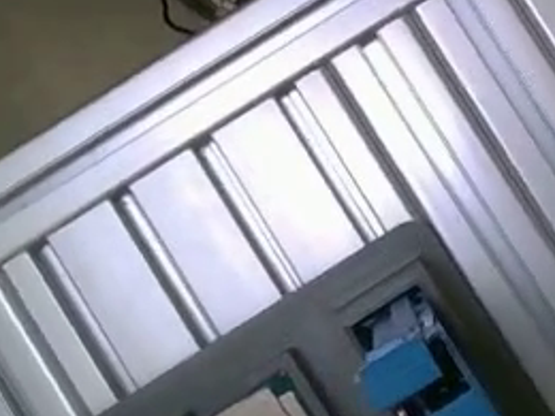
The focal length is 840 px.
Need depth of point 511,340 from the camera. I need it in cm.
approximately 32.6 cm
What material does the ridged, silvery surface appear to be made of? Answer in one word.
Metal
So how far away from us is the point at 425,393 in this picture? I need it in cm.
approximately 18.1 cm
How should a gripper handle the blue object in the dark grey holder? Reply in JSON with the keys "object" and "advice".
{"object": "blue object", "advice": "Grip it gently by its sides and avoid knocking the holder around it."}
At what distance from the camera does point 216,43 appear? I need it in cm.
approximately 34.5 cm
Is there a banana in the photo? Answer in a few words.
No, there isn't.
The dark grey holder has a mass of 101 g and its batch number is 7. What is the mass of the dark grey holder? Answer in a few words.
101 g
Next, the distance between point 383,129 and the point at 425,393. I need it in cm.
approximately 17.1 cm
